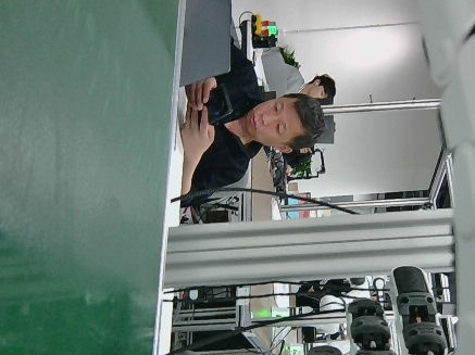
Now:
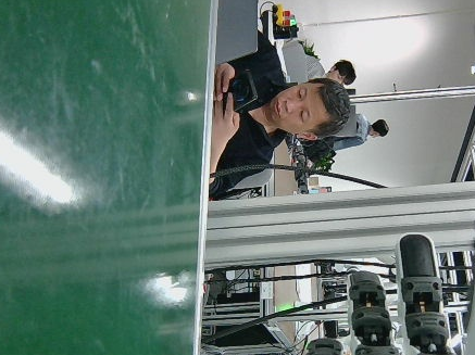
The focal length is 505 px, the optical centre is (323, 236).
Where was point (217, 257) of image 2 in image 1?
[183, 277]
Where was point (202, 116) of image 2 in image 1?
[166, 155]
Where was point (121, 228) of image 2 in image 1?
[85, 270]
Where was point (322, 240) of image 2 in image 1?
[280, 262]
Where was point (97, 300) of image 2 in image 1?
[63, 334]
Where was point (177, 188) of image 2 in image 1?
[139, 226]
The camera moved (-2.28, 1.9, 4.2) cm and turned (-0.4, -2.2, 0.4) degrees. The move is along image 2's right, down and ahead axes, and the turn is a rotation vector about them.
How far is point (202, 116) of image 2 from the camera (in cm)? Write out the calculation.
Same point in image 1: (166, 155)
Lens distortion: small
Without the rotation = (166, 155) rotated by (0.4, 2.2, -0.4) degrees = (186, 153)
Parallax in y = 153 - 116 = 37 px
Pixels from centre = 153 - 236 = -83 px
Depth = (focal length · move down - pixels from centre · move ahead) / parallax = (505 · 1.9 - (-83) · 4.2) / 37 = (959.5 - (-348.6)) / 37 = 1308.1 / 37 = 35.4 cm
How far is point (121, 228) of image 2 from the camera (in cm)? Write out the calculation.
Same point in image 1: (85, 270)
Lens distortion: small
Without the rotation = (85, 270) rotated by (0.4, 2.2, -0.4) degrees = (109, 267)
Parallax in y = 267 - 228 = 39 px
Pixels from centre = 267 - 236 = 31 px
Depth = (focal length · move down - pixels from centre · move ahead) / parallax = (505 · 1.9 - 31 · 4.2) / 39 = (959.5 - 130.2) / 39 = 829.3 / 39 = 21.3 cm
